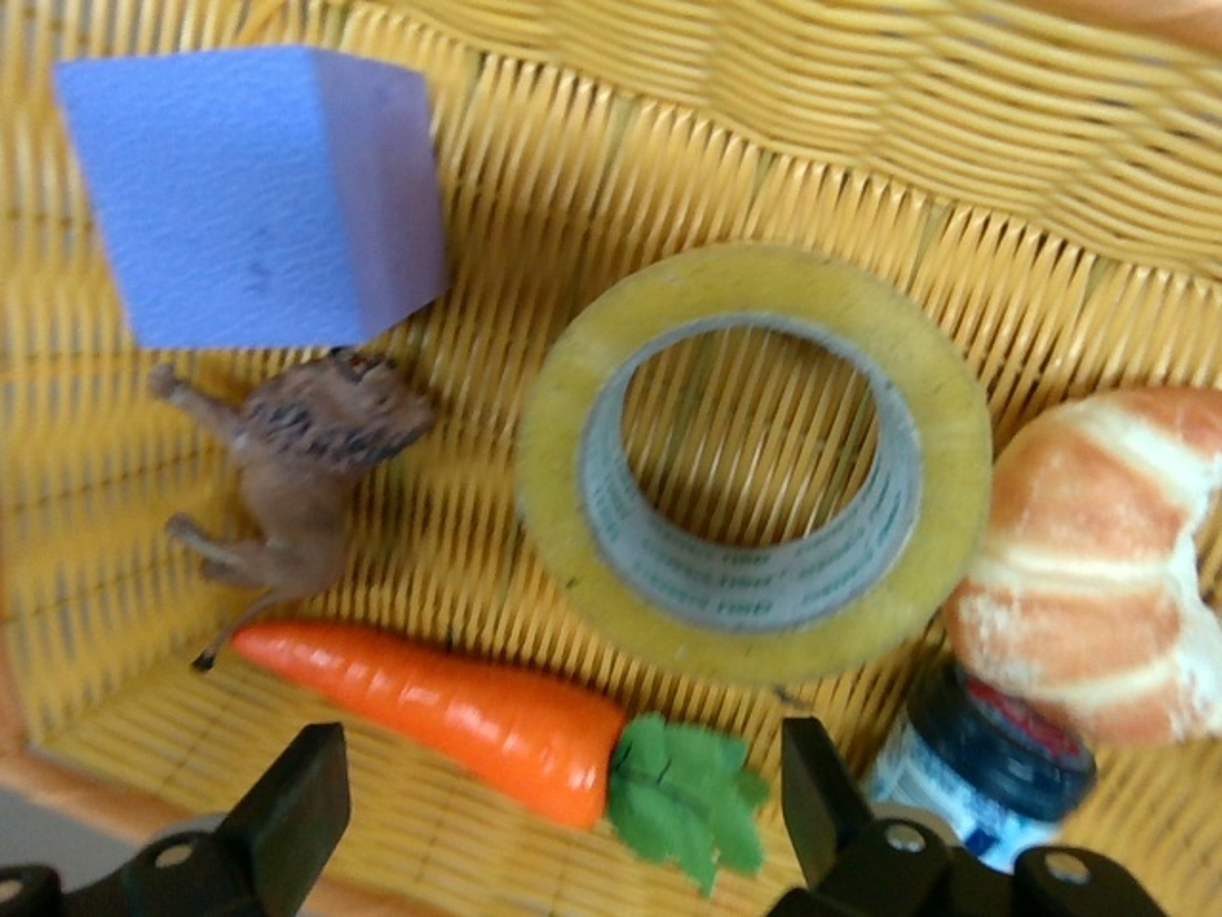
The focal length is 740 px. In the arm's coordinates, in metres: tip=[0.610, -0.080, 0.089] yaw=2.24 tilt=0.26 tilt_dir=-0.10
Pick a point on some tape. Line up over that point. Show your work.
Tape: pixel (799, 610)
Spot straight below the gripper: (598, 644)
Error right in the picture ≈ 0.052 m
Error up in the picture ≈ 0.010 m
Picture right, in the arm's axes = (cos(yaw), sin(yaw)) = (cos(2.24), sin(2.24)) = (-0.620, 0.784)
Picture up, in the arm's axes = (-sin(yaw), cos(yaw)) = (-0.784, -0.620)
Move = error right × picture right + error up × picture up = 0.052 × (-0.620, 0.784) + 0.010 × (-0.784, -0.620) = (-0.040, 0.035) m
New position = tip + move = (0.610, -0.080) + (-0.040, 0.035) = (0.570, -0.045) m
Length of the move = √((-0.040)² + 0.035²) = 0.053 m
Lined up before moving (within 0.02 m)? 0.053 ≥ 0.02, so no
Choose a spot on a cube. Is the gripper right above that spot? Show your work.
Cube: pixel (260, 180)
Spot straight below the gripper: (598, 644)
Error right in the picture ≈ -0.068 m
Error up in the picture ≈ 0.117 m
Picture right, in the arm's axes = (cos(yaw), sin(yaw)) = (cos(2.24), sin(2.24)) = (-0.620, 0.784)
Picture up, in the arm's axes = (-sin(yaw), cos(yaw)) = (-0.784, -0.620)
Move = error right × picture right + error up × picture up = -0.068 × (-0.620, 0.784) + 0.117 × (-0.784, -0.620) = (-0.050, -0.126) m
New position = tip + move = (0.610, -0.080) + (-0.050, -0.126) = (0.560, -0.206) m
Length of the move = √((-0.050)² + (-0.126)²) = 0.136 m
Lined up (within 0.02 m)? 0.136 ≥ 0.02, so no
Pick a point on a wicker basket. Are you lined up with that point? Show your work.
Wicker basket: pixel (1012, 161)
Spot straight below the gripper: (598, 644)
Error right in the picture ≈ 0.096 m
Error up in the picture ≈ 0.121 m
Picture right, in the arm's axes = (cos(yaw), sin(yaw)) = (cos(2.24), sin(2.24)) = (-0.620, 0.784)
Picture up, in the arm's axes = (-sin(yaw), cos(yaw)) = (-0.784, -0.620)
Move = error right × picture right + error up × picture up = 0.096 × (-0.620, 0.784) + 0.121 × (-0.784, -0.620) = (-0.154, 0.000) m
New position = tip + move = (0.610, -0.080) + (-0.154, 0.000) = (0.456, -0.080) m
Length of the move = √((-0.154)² + 0.000²) = 0.154 m
Lined up (within 0.02 m)? 0.154 ≥ 0.02, so no
